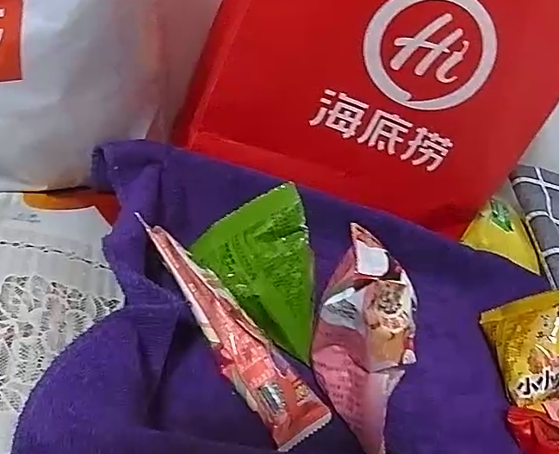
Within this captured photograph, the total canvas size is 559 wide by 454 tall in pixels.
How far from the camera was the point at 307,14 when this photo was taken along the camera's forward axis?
0.934 ft

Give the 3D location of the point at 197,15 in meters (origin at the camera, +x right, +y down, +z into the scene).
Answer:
(-0.060, -0.161, 0.374)

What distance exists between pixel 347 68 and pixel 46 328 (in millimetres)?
218

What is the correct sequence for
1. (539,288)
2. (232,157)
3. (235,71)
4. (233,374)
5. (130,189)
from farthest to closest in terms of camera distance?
(539,288) > (232,157) > (235,71) > (130,189) > (233,374)

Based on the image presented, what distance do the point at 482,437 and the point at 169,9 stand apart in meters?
0.36

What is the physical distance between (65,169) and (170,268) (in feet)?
0.37

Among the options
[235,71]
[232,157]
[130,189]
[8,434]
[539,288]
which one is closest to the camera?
[8,434]

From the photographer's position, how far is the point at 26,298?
224 millimetres

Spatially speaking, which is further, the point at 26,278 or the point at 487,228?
the point at 487,228

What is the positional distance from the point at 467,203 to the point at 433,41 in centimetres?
13.2

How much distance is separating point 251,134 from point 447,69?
0.13m

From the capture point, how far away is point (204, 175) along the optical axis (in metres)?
0.32

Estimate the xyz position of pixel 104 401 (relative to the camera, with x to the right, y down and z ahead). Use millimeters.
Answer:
(-58, 54, 160)

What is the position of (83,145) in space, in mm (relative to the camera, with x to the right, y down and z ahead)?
(-108, -50, 283)

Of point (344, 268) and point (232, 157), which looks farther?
point (232, 157)

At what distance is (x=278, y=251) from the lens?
0.25 meters

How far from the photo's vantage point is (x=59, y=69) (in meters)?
0.24

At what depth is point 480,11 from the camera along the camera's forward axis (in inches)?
11.40

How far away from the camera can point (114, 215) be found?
300 millimetres

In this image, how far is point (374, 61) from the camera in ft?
1.00

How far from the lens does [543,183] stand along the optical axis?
46.5 centimetres

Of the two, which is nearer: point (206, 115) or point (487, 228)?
point (206, 115)

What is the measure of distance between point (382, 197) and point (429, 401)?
0.15 meters
